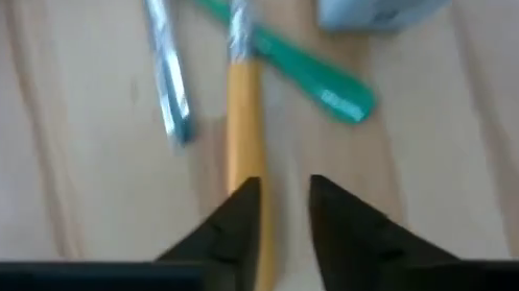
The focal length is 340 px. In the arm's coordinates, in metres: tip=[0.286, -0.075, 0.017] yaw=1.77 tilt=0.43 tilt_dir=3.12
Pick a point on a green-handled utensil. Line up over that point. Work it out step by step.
Green-handled utensil: at (320, 91)
Going straight down, the gripper lands at: (271, 182)
Offset right in the picture ~ 0.020 m
Offset up in the picture ~ 0.038 m
Picture right, in the arm's axes = (cos(yaw), sin(yaw)) = (cos(1.77), sin(1.77)) = (-0.198, 0.980)
Picture up, in the arm's axes = (-sin(yaw), cos(yaw)) = (-0.980, -0.198)
Move = offset right * picture right + offset up * picture up = 0.020 * (-0.198, 0.980) + 0.038 * (-0.980, -0.198) = (-0.041, 0.012) m
Target = tip + move = (0.286, -0.075) + (-0.041, 0.012) = (0.245, -0.063) m
Distance to move = sqrt((-0.041)**2 + 0.012**2) = 0.043 m
Lined up before the move (within 0.02 m)? 0.043 >= 0.02, so no
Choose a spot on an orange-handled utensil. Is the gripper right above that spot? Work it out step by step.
Orange-handled utensil: at (243, 118)
Going straight down, the gripper lands at: (271, 182)
Offset right in the picture ~ -0.012 m
Offset up in the picture ~ 0.026 m
Picture right, in the arm's axes = (cos(yaw), sin(yaw)) = (cos(1.77), sin(1.77)) = (-0.198, 0.980)
Picture up, in the arm's axes = (-sin(yaw), cos(yaw)) = (-0.980, -0.198)
Move = offset right * picture right + offset up * picture up = -0.012 * (-0.198, 0.980) + 0.026 * (-0.980, -0.198) = (-0.023, -0.017) m
Target = tip + move = (0.286, -0.075) + (-0.023, -0.017) = (0.263, -0.092) m
Distance to move = sqrt((-0.023)**2 + (-0.017)**2) = 0.029 m
Lined up (within 0.02 m)? 0.029 >= 0.02, so no
